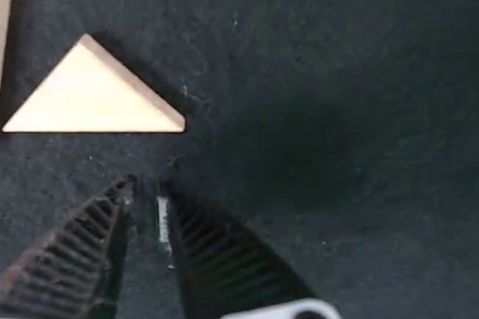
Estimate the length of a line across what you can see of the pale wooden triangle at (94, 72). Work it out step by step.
Actual span: about 2.5 cm
Opposite edges: (94, 39), (94, 132)
Apparent span = 132 - 39 = 93 px
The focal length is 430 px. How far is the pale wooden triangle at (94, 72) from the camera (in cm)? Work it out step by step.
Depth = focal length * actual span / apparent span = 430 * 2.5 / 93 = 11.6 cm
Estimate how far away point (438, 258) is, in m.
0.147
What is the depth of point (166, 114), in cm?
11.1
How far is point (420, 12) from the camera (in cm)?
10.6
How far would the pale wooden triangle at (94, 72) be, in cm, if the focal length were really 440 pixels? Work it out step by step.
Depth = focal length * actual span / apparent span = 440 * 2.5 / 93 = 11.8 cm
